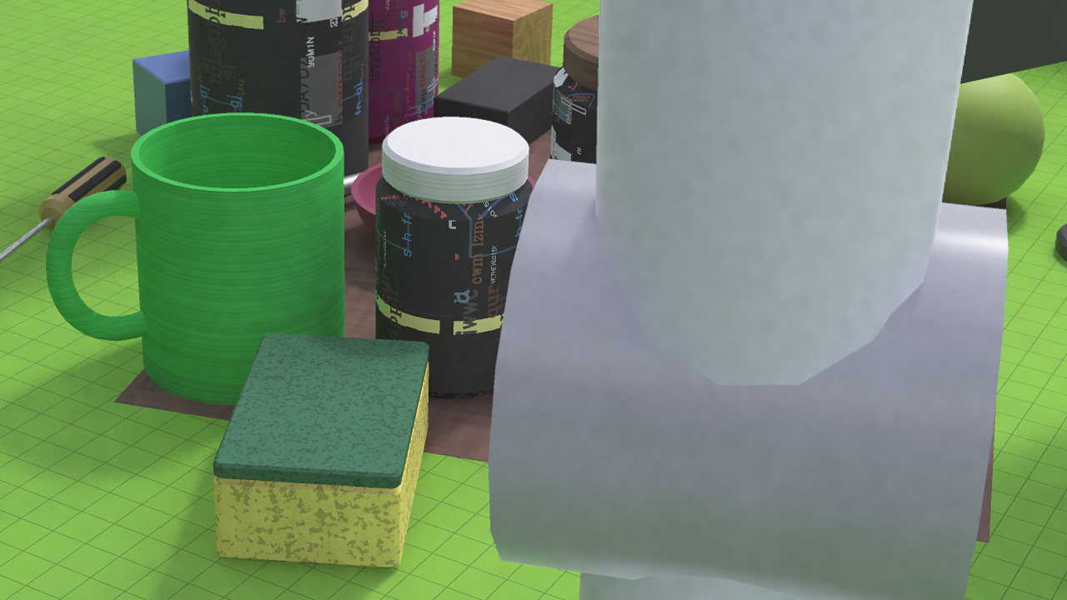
the screwdriver at <73, 192> to point <907, 65> depth separation: 21.9 inches
the cube at <500, 32> to point <339, 322> depth separation: 12.1 inches
point <39, 245> to the jar at <449, 244> depth separation: 6.0 inches
the sponge at <323, 452> to point <752, 575> depth separation: 9.8 inches
point <403, 171> depth value: 28.7 inches
